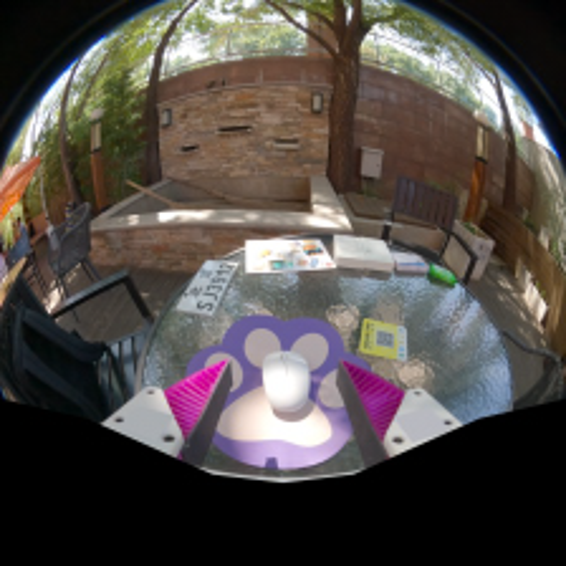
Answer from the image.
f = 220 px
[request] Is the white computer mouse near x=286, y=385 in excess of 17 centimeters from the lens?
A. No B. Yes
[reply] B
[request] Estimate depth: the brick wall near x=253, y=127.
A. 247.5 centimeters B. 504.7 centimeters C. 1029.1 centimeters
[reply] A
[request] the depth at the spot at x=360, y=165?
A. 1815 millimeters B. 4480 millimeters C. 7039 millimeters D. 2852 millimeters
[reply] D
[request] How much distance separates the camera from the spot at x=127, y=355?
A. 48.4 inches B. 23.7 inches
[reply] B
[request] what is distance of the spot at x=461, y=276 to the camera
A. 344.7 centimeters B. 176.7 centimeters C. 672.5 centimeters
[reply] B
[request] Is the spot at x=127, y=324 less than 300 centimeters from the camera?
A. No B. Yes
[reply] B
